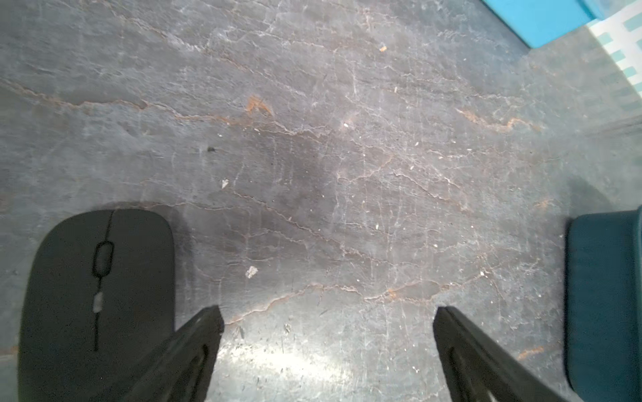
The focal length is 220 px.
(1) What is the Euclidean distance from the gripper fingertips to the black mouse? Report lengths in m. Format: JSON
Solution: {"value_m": 0.107}
